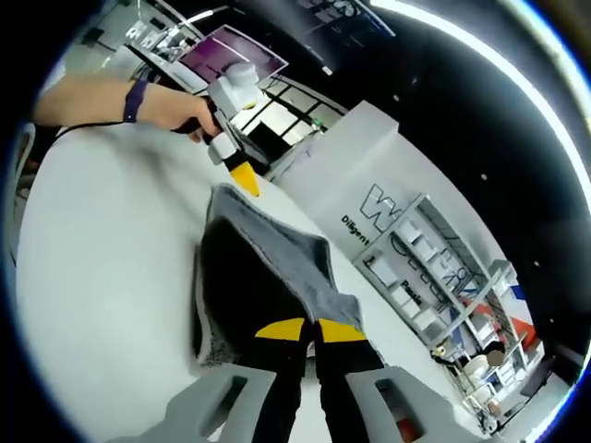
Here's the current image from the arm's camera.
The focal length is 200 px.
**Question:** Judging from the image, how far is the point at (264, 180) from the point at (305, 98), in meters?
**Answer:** 3.876

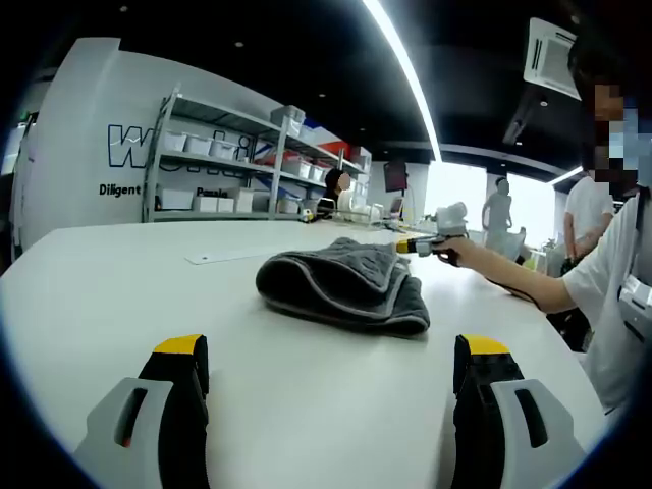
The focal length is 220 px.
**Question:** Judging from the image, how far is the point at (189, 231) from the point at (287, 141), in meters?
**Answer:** 2.857

